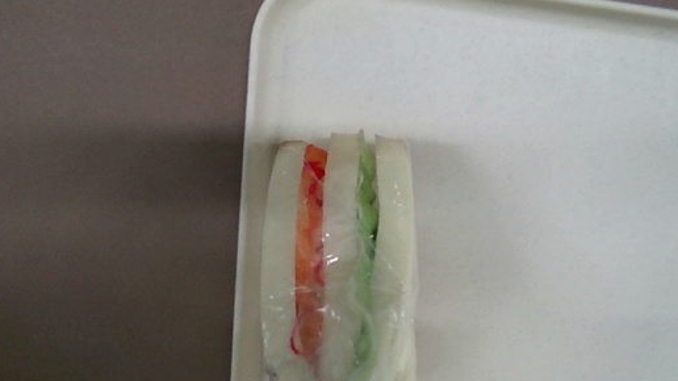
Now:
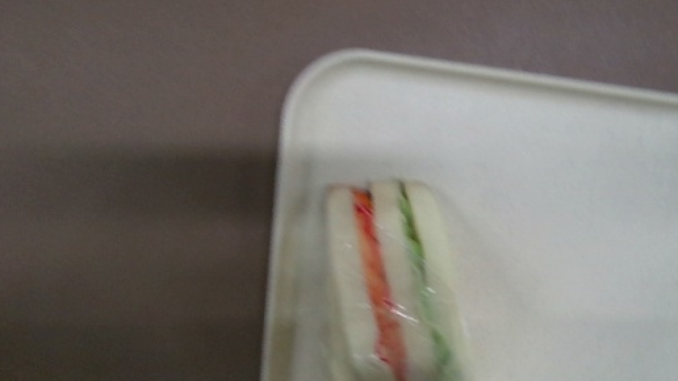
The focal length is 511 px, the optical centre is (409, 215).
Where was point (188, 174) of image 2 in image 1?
[149, 108]
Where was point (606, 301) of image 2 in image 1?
[616, 253]
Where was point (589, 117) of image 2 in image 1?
[600, 42]
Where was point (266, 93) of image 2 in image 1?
[232, 15]
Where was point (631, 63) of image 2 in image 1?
out of view
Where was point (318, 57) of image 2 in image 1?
out of view
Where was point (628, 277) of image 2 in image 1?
[641, 227]
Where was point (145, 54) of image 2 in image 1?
out of view
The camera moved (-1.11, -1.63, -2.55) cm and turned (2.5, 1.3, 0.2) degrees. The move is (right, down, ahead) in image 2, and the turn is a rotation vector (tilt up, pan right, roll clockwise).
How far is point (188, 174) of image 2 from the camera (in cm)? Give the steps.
In image 1: (149, 108)
Lens distortion: small
Without the rotation = (149, 108) rotated by (-2.5, -1.3, -0.2) degrees = (136, 131)
Parallax in x = 136 - 188 = -52 px
Pixels from centre = 136 - 409 = -273 px
Depth = (focal length * move right - pixels from centre * move ahead) / parallax = (511 * (-1.11) - (-273) * (-2.55)) / (-52) = (-567.21 - 696.15) / (-52) = -1263.36 / (-52) = 24.3 cm
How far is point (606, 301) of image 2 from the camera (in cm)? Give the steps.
In image 1: (616, 253)
Lens distortion: small
Without the rotation = (616, 253) rotated by (-2.5, -1.3, -0.2) degrees = (604, 274)
Parallax in y = 274 - 301 = -27 px
Pixels from centre = 274 - 215 = 59 px
Depth = (focal length * move down - pixels from centre * move ahead) / parallax = (511 * (-1.63) - 59 * (-2.55)) / (-27) = (-832.93 - (-150.45)) / (-27) = -682.48 / (-27) = 25.3 cm
